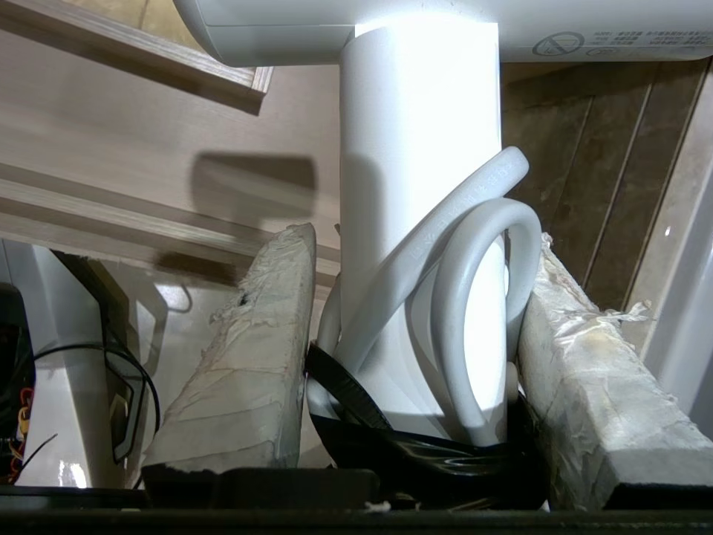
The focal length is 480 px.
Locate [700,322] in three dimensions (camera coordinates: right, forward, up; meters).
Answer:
(0.337, 0.454, -0.054)

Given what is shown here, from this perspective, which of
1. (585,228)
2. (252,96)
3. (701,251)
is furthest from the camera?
(252,96)

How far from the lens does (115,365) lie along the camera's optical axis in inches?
27.16

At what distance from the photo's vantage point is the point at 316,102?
25.11 inches

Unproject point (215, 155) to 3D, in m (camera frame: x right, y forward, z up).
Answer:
(-0.182, 0.618, 0.143)

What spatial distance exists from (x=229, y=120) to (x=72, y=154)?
0.188 meters

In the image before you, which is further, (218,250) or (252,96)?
(252,96)

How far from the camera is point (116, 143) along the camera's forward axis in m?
0.583

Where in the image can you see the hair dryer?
(419,185)

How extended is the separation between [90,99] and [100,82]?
0.023 meters

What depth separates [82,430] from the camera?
0.661 meters

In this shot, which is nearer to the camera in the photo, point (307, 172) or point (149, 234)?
point (149, 234)

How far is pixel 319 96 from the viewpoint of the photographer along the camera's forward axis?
0.637 meters

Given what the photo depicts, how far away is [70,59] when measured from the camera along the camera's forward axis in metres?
0.549

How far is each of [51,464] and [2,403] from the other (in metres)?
0.113

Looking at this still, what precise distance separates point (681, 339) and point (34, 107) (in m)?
0.736

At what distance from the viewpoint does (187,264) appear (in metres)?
0.464

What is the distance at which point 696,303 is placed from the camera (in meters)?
0.450
